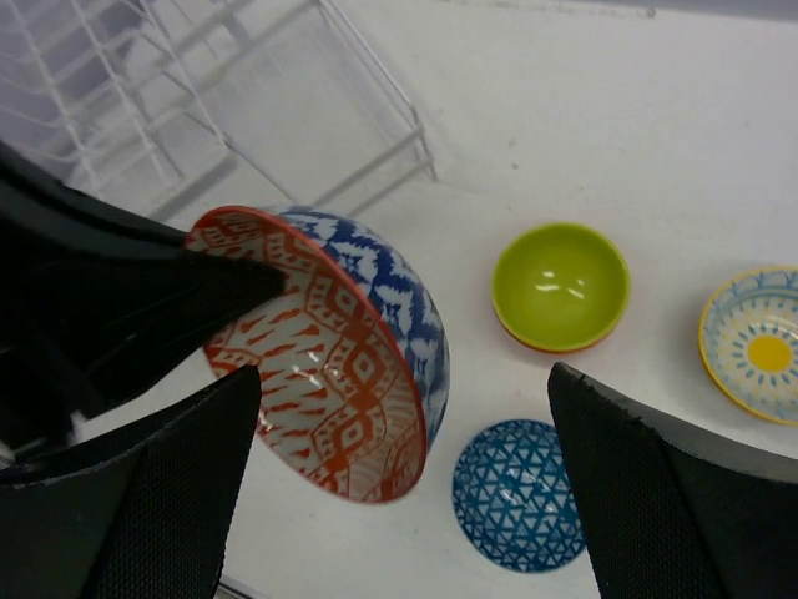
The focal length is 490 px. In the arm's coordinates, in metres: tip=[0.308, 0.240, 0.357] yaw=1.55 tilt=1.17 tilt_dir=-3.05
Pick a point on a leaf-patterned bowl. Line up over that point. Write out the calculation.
Leaf-patterned bowl: at (749, 321)
Spot straight below the gripper: (404, 366)
Offset right in the image: about 0.214 m
Offset up in the image: about 0.076 m
Image right, in the arm's axes = (cos(yaw), sin(yaw)) = (cos(1.55), sin(1.55)) = (0.021, 1.000)
Image up, in the arm's axes = (-sin(yaw), cos(yaw)) = (-1.000, 0.021)
Move = offset right * image right + offset up * image up = 0.214 * (0.021, 1.000) + 0.076 * (-1.000, 0.021) = (-0.072, 0.216) m
Target = tip + move = (0.308, 0.240) + (-0.072, 0.216) = (0.236, 0.456) m
Length of the move = sqrt((-0.072)^2 + 0.216^2) = 0.228 m
Lined up before the move (within 0.02 m)? 0.228 >= 0.02, so no
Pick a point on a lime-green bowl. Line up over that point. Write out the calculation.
Lime-green bowl: at (561, 277)
Spot straight below the gripper: (404, 366)
Offset right in the image: about 0.064 m
Offset up in the image: about 0.123 m
Image right, in the arm's axes = (cos(yaw), sin(yaw)) = (cos(1.55), sin(1.55)) = (0.021, 1.000)
Image up, in the arm's axes = (-sin(yaw), cos(yaw)) = (-1.000, 0.021)
Move = offset right * image right + offset up * image up = 0.064 * (0.021, 1.000) + 0.123 * (-1.000, 0.021) = (-0.122, 0.067) m
Target = tip + move = (0.308, 0.240) + (-0.122, 0.067) = (0.186, 0.307) m
Length of the move = sqrt((-0.122)^2 + 0.067^2) = 0.139 m
Lined up before the move (within 0.02 m)? 0.139 >= 0.02, so no
